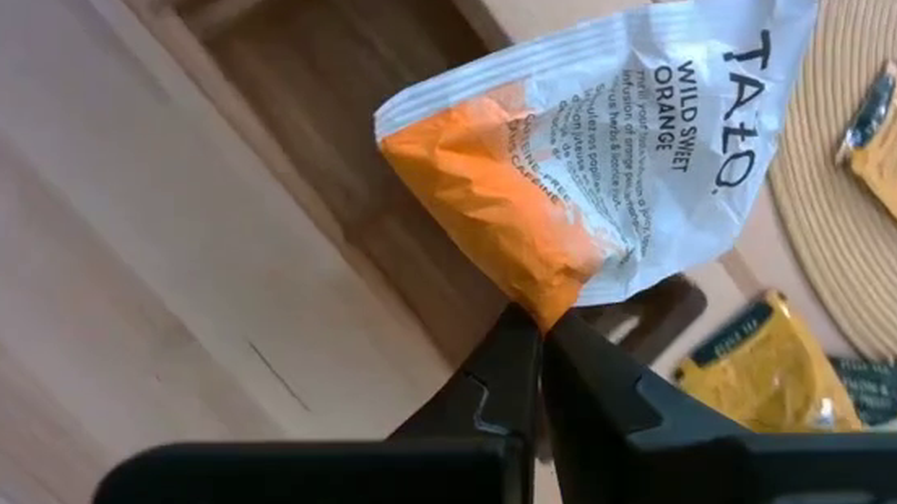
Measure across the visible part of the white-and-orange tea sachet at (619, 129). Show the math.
Real size ≈ 4.9 cm
Endpoints: (581, 24), (672, 273)
Size in the image = √((672 − 581)² + (273 − 24)²) = 265 px
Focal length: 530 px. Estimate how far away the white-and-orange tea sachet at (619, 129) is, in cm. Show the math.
Distance = focal length × real size ÷ size in the image = 530 × 4.9 ÷ 265 = 9.8 cm
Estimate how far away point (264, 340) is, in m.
0.19
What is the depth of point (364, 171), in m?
0.19
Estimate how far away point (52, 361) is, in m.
0.17
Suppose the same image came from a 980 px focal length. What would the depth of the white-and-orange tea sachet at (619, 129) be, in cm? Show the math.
Distance = focal length × real size ÷ size in the image = 980 × 4.9 ÷ 265 = 18.1 cm
